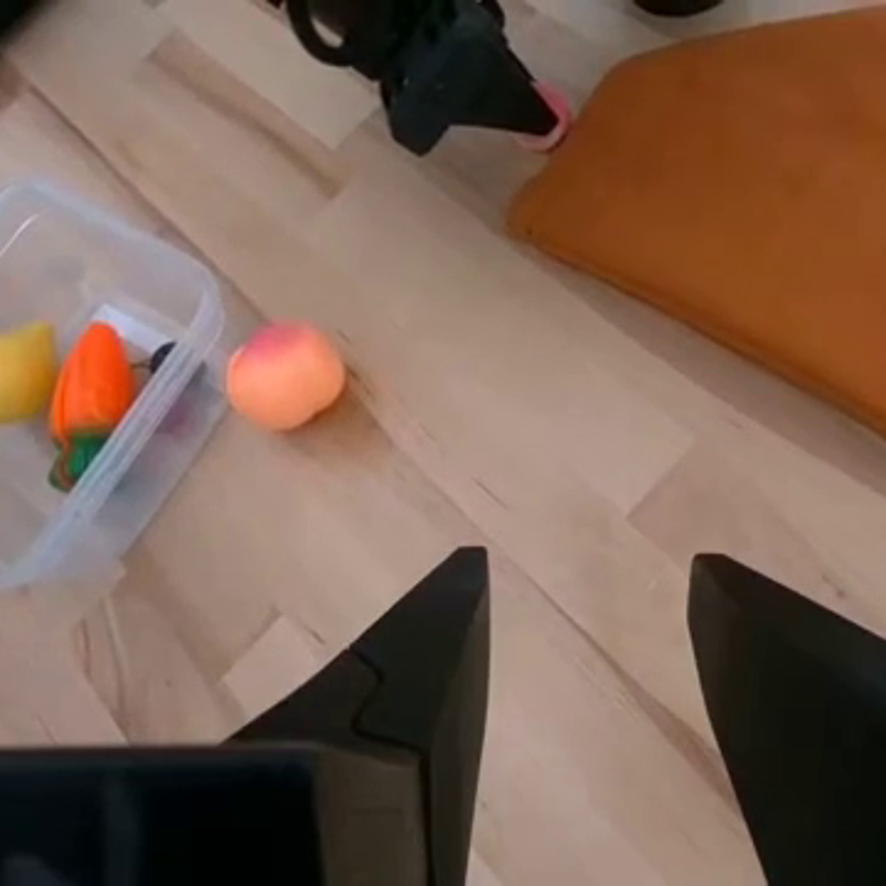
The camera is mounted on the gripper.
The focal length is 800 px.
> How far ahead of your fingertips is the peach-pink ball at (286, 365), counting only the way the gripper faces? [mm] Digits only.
257
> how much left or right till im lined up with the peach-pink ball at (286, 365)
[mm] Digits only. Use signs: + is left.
110
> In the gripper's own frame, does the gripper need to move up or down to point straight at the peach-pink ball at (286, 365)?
down
